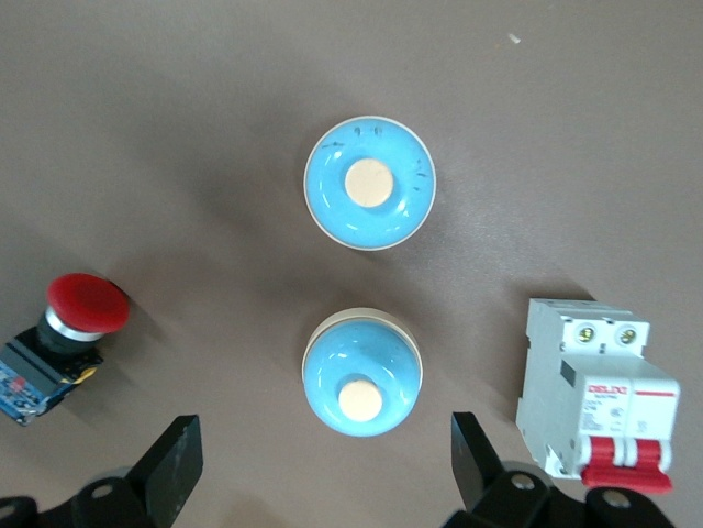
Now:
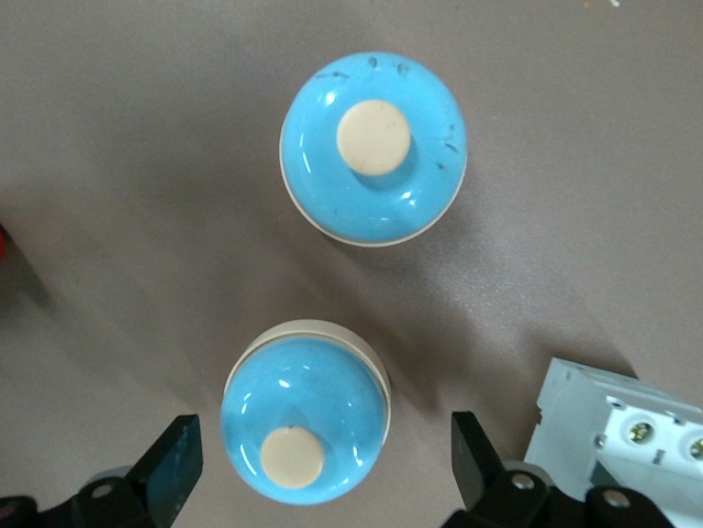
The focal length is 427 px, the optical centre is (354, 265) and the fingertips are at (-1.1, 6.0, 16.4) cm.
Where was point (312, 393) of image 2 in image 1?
[364, 357]
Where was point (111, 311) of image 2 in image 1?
[208, 333]
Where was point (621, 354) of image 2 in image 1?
[579, 285]
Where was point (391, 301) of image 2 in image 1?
[405, 282]
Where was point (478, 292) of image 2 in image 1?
[466, 263]
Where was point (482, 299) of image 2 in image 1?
[470, 268]
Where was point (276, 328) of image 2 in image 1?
[328, 319]
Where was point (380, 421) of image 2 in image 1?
[415, 368]
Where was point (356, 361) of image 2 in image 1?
[388, 330]
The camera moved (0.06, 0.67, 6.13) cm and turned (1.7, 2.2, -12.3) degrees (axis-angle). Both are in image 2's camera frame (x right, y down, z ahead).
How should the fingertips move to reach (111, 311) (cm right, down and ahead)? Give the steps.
Same point in image 1: (208, 333)
Lens distortion: small
With the camera's turn undone = (208, 333) rotated by (-1.7, -2.2, 12.3) degrees = (176, 312)
Disparity in x = 176 - 111 = 65 px
Pixels from centre = 176 - 354 = -178 px
Depth = (focal length · move right - pixels from centre · move ahead) / disparity = (427 · 0.06 - (-178) · 6.13) / 65 = (25.62 - (-1091.14)) / 65 = 1116.76 / 65 = 17.2 cm
Right of the camera = (x - centre x) · depth / focal length = (111 - 354) · 17.2 / 427 = -9.8 cm
Down from the camera = (y - centre y) · depth / focal length = (311 - 265) · 17.2 / 427 = 1.9 cm
Offset = (right, down, depth) - fingertips = (-9.8, 1.9, 17.2) - (-1.1, 6.0, 16.4) = (-8.7, -4.1, 0.8) cm
If I closed now, would that point be between the fingertips? no
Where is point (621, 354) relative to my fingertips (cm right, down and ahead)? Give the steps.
Same point in image 1: (579, 285)
Lens distortion: small
With the camera's turn undone = (579, 285) rotated by (-1.7, -2.2, 12.3) degrees = (549, 342)
Disparity in x = 549 - 621 = -72 px
Pixels from centre = 549 - 354 = 195 px
Depth = (focal length · move right - pixels from centre · move ahead) / disparity = (427 · 0.06 - 195 · 6.13) / (-72) = (25.62 - 1195.35) / (-72) = -1169.73 / (-72) = 16.2 cm
Right of the camera ≈ 10.3 cm
Down from the camera ≈ 3.4 cm
Offset = (right, down, depth) - fingertips = (10.3, 3.4, 16.2) - (-1.1, 6.0, 16.4) = (11.4, -2.6, -0.2) cm
If I closed now, would that point be between the fingertips? no
